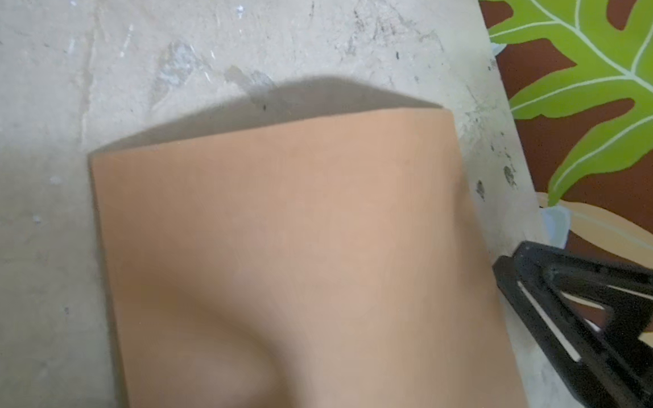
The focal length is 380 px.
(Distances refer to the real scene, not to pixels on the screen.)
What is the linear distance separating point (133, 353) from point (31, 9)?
9.3cm

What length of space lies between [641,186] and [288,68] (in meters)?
0.362

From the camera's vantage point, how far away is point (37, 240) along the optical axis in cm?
8.5

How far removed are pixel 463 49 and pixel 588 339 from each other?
7.93 inches

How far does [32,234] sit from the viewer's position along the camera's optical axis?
0.276ft

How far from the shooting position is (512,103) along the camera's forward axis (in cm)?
43.0

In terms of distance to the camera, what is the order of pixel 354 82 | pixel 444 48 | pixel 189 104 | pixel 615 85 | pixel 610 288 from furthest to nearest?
pixel 615 85 > pixel 444 48 > pixel 610 288 > pixel 354 82 > pixel 189 104

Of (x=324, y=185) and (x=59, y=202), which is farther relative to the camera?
(x=324, y=185)

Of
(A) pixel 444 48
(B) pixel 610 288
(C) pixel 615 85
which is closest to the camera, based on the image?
(B) pixel 610 288

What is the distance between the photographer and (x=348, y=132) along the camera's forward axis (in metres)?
0.177

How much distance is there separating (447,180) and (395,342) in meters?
0.108

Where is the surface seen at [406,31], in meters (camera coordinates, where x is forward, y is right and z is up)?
(0.251, 0.050, 0.105)

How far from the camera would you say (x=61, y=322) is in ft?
0.289

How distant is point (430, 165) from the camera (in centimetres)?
23.3

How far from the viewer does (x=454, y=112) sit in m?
0.283

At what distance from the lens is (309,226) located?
152 millimetres

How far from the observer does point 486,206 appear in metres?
0.292

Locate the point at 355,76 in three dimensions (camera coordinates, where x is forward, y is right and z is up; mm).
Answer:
(198, 14, 62)

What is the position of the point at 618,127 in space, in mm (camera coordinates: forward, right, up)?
(388, 248, 67)

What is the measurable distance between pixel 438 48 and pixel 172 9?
213mm

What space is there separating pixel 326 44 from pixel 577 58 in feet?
1.016

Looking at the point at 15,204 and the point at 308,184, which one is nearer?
the point at 15,204
